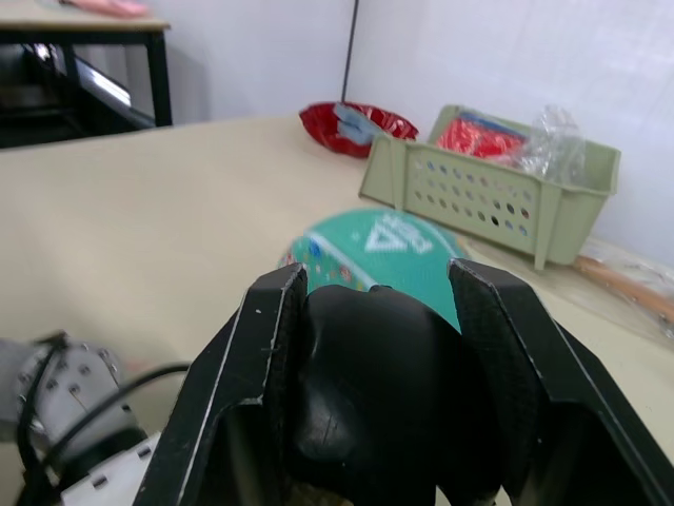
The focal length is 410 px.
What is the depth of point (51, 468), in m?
0.223
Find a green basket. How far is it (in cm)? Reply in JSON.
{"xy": [537, 216], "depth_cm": 48.9}
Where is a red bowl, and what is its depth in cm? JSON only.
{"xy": [319, 120], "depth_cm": 80.1}
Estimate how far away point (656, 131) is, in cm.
60.9
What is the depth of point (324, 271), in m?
0.265
